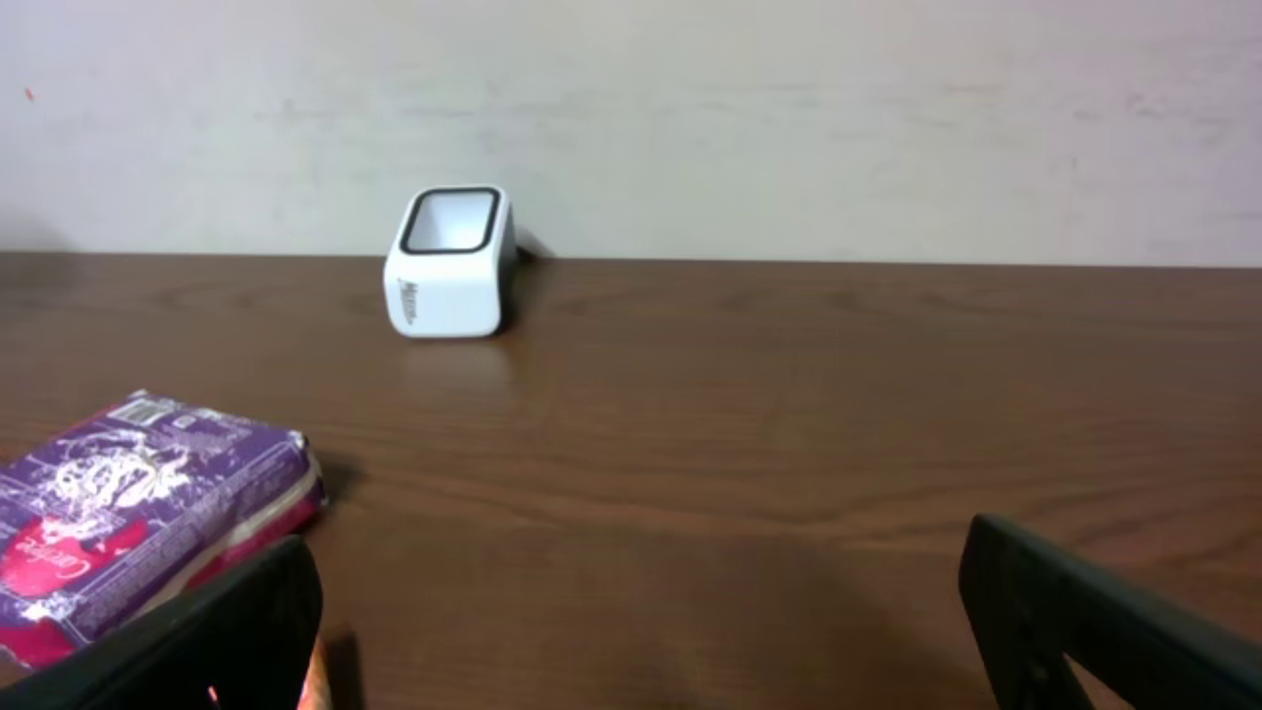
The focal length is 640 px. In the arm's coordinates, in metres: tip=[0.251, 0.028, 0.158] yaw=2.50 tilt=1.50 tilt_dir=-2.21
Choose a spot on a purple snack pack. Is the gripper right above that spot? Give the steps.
Purple snack pack: at (172, 484)
Where the gripper would land: below the picture
Error right in the picture: about -0.206 m
Error up in the picture: about 0.149 m
Picture right, in the arm's axes = (cos(yaw), sin(yaw)) = (cos(2.50), sin(2.50)) = (-0.801, 0.598)
Picture up, in the arm's axes = (-sin(yaw), cos(yaw)) = (-0.598, -0.801)
Move = error right * picture right + error up * picture up = -0.206 * (-0.801, 0.598) + 0.149 * (-0.598, -0.801) = (0.076, -0.243) m
Target = tip + move = (0.251, 0.028) + (0.076, -0.243) = (0.327, -0.215) m
Length of the move = sqrt(0.076^2 + (-0.243)^2) = 0.255 m
Lined up (within 0.02 m)? 0.255 >= 0.02, so no
